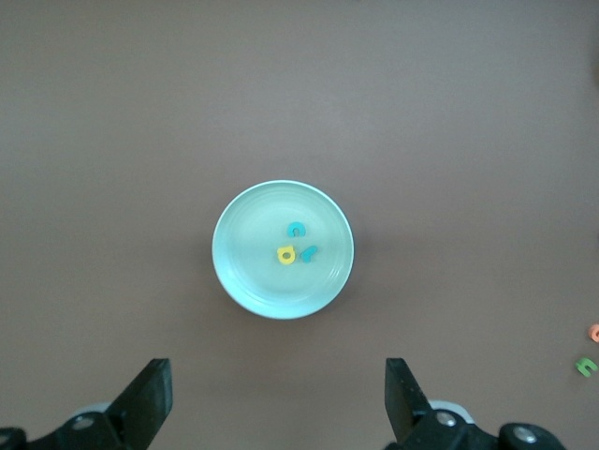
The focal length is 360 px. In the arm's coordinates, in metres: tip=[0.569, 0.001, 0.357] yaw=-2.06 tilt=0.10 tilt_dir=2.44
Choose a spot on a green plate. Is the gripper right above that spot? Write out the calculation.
Green plate: at (234, 271)
Where the gripper would land: (300, 224)
Gap right in the image ≈ -0.097 m
Gap up in the image ≈ -0.065 m
Image right, in the arm's axes = (cos(yaw), sin(yaw)) = (cos(-2.06), sin(-2.06)) = (-0.470, -0.883)
Image up, in the arm's axes = (-sin(yaw), cos(yaw)) = (0.883, -0.470)
Move = gap right * image right + gap up * image up = -0.097 * (-0.470, -0.883) + (-0.065) * (0.883, -0.470) = (-0.012, 0.116) m
New position = tip + move = (0.569, 0.001) + (-0.012, 0.116) = (0.557, 0.117) m
Length of the move = sqrt((-0.012)^2 + 0.116^2) = 0.117 m
Lined up (within 0.02 m)? 0.117 >= 0.02, so no
